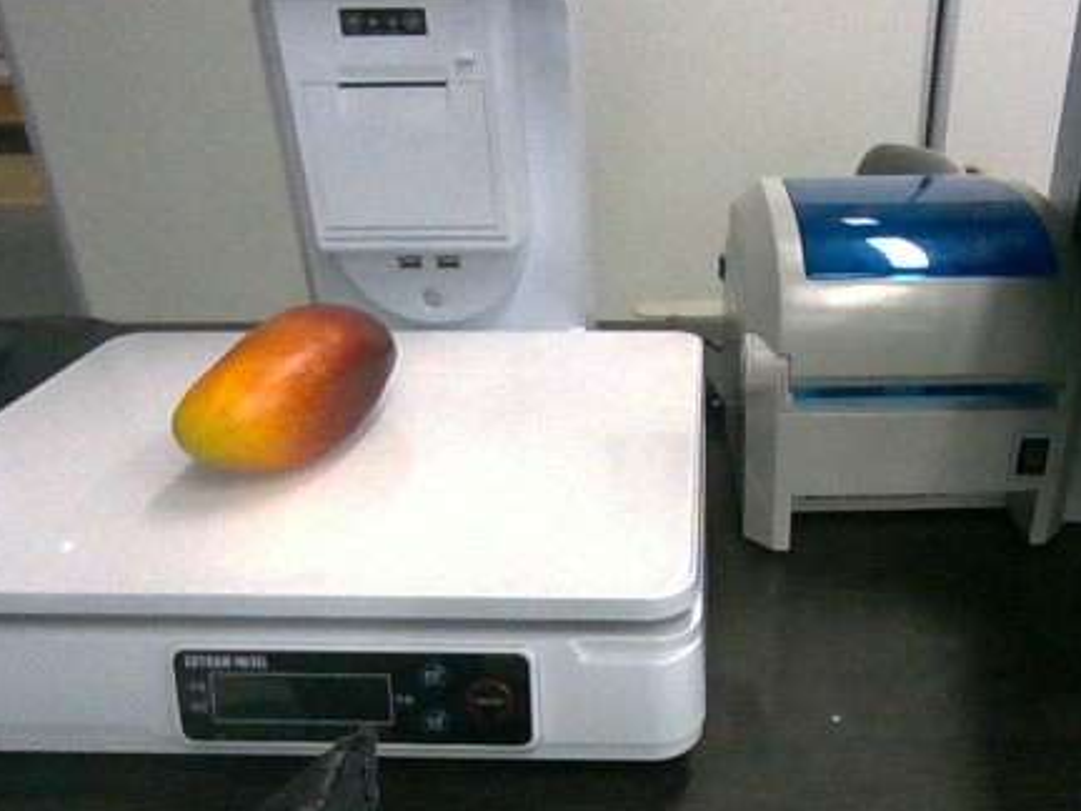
what depth is the mango at (306,374) at About 42.2 centimetres.
Edge to edge, how wide is the mango at (306,374)? About 5.9 centimetres.
